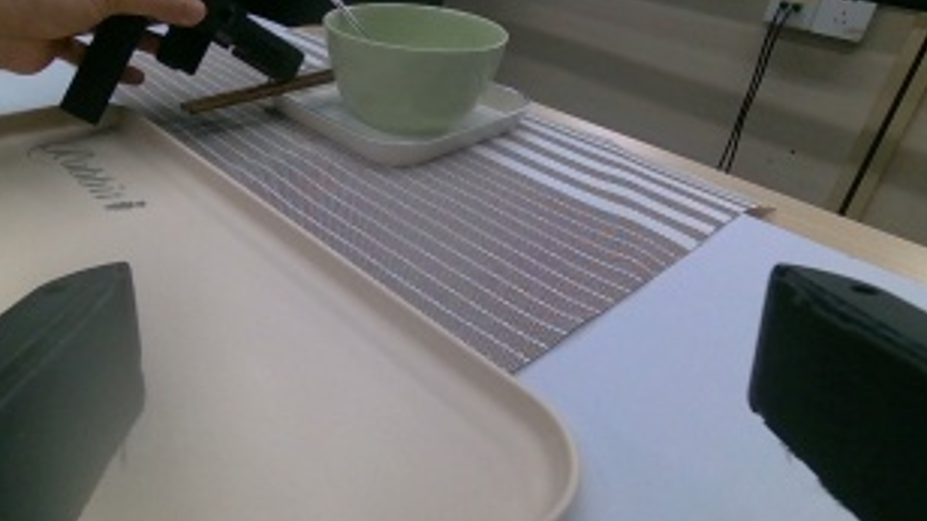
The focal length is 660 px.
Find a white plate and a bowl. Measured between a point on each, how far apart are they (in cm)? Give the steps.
White plate: at (314, 106), depth ≈ 47.1 cm
Bowl: at (416, 70), depth ≈ 39.0 cm
Gap in the image plane ≈ 7.0 cm
Depth gap = 47.1 − 39.0 = 8.1 cm
Straight-line distance = √(gap in the image plane² + depth gap²) = √(7.0² + 8.1²) = 10.7 cm
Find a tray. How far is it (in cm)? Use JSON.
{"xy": [347, 471], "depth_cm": 20.6}
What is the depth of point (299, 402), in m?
0.229
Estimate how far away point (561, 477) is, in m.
0.202
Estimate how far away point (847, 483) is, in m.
0.075
